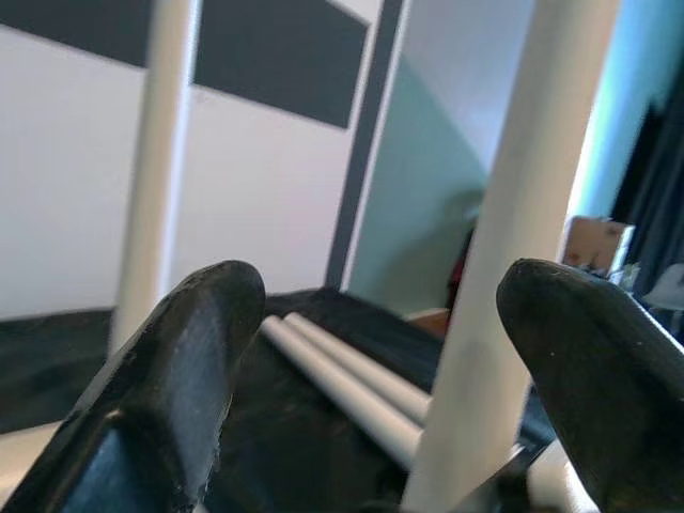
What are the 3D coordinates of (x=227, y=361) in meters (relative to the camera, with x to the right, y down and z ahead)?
(-0.022, 0.018, 0.078)

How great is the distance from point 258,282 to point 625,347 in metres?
0.071

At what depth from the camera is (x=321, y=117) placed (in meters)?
0.855

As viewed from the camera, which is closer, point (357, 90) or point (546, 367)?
point (546, 367)

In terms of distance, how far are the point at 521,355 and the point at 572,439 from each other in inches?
0.82

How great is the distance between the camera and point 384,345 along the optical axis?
85.4 cm

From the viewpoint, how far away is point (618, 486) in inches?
2.57

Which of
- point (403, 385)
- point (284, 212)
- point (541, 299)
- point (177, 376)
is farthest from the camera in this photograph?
point (284, 212)

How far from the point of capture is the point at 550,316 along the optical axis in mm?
80

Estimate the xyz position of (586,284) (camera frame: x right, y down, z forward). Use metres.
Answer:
(0.042, 0.004, 0.076)

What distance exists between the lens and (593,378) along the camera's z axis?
6.8 centimetres

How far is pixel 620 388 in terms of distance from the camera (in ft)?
0.207

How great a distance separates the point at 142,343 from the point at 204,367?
0.035 ft

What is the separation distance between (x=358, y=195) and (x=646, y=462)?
0.940 meters

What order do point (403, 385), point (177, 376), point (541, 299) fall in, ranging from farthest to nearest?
point (403, 385)
point (541, 299)
point (177, 376)

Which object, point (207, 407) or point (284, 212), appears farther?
point (284, 212)

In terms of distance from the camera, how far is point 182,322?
2.61 inches

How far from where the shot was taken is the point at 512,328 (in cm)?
9.3

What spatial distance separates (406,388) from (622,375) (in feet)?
1.874

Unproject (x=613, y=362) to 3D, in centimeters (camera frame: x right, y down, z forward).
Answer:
(4.0, 1.5, 6.5)

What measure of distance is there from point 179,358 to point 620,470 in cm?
6.7

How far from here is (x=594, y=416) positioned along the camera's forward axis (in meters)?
0.068

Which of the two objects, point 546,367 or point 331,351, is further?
point 331,351
